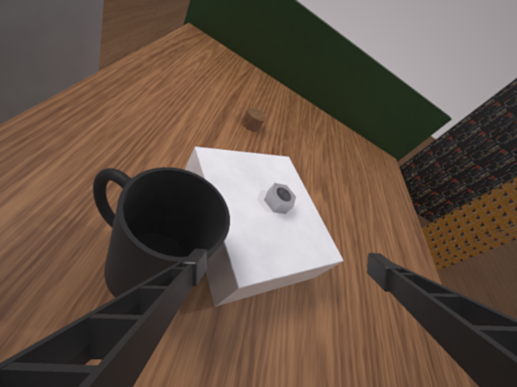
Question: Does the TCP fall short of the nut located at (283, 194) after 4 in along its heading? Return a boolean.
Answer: True

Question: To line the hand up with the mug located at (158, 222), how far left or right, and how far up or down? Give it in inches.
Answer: left by 4.7, up by 0.0

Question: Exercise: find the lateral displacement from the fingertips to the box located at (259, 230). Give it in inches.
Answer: left by 0.7

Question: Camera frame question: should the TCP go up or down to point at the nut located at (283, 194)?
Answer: up

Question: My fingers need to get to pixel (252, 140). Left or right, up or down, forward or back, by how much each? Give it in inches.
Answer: left by 1.5, up by 4.2, forward by 13.2

